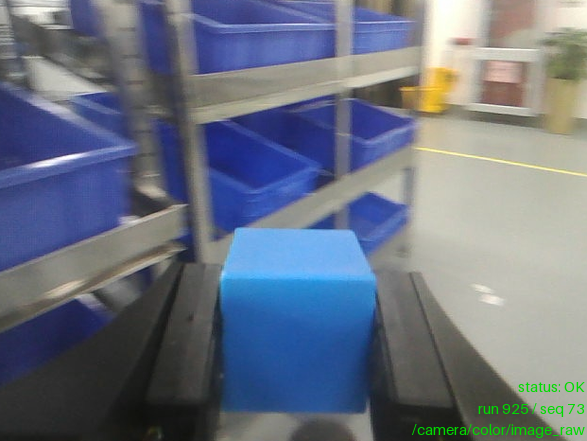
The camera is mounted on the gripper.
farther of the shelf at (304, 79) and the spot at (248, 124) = spot at (248, 124)
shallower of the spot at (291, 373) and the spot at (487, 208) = spot at (291, 373)
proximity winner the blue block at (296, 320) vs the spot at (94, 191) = blue block at (296, 320)
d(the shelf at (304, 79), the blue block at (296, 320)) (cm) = 129
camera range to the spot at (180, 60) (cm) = 93
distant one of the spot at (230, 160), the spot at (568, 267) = spot at (568, 267)
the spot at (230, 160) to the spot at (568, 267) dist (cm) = 157
